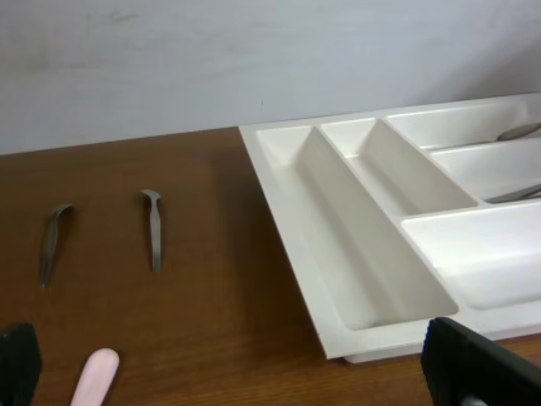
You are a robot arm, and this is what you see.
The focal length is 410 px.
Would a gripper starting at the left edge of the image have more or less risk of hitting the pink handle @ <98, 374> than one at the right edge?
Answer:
more
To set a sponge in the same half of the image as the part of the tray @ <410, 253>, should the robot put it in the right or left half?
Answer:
right
